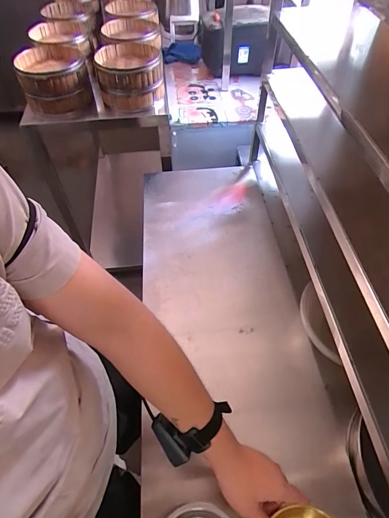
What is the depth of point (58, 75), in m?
0.983
